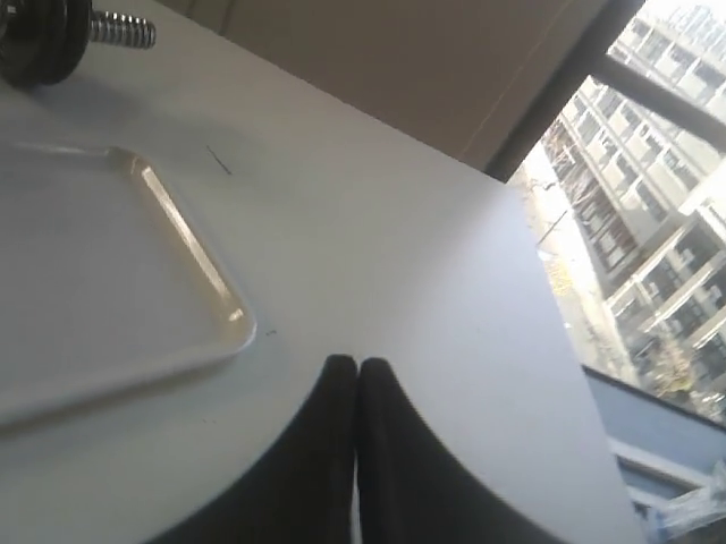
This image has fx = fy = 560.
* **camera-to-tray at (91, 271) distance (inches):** 12.8
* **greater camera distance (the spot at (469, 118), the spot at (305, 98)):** spot at (469, 118)
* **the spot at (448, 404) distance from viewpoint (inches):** 14.5
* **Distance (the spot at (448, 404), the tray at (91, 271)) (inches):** 9.2
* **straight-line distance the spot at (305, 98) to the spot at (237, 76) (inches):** 3.3
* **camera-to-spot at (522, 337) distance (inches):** 18.5
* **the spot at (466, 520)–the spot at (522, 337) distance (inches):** 16.8
